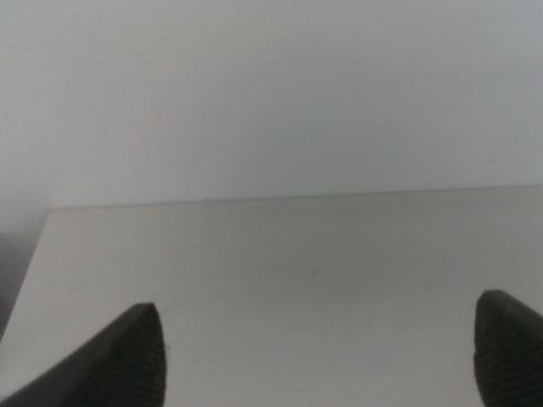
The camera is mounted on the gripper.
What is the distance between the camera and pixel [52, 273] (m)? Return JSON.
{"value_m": 0.580}

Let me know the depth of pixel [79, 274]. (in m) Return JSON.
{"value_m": 0.576}

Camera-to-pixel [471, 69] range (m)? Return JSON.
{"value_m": 0.567}

